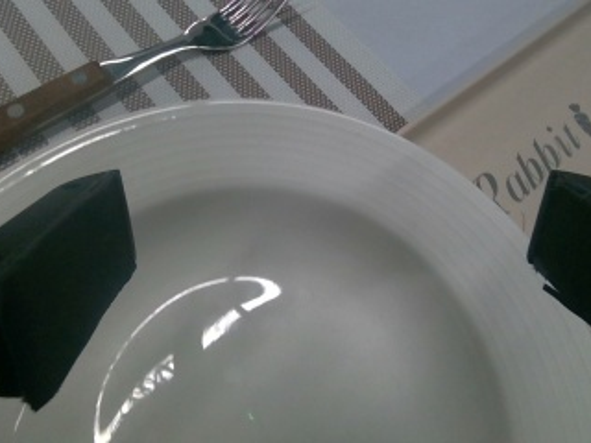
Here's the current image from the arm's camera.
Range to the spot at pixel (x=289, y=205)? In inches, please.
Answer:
Around 5.6 inches.
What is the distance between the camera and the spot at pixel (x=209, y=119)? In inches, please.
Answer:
Around 5.4 inches.
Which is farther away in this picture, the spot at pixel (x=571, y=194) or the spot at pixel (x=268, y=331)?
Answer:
The spot at pixel (x=268, y=331).
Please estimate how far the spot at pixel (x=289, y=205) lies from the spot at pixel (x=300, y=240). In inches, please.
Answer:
Around 0.6 inches.
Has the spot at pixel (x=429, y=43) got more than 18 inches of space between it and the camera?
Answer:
No.
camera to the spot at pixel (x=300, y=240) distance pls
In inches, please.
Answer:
Around 5.9 inches.
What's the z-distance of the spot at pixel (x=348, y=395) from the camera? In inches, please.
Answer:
Around 5.4 inches.
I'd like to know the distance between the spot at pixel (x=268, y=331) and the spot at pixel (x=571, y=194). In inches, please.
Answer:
Around 4.0 inches.
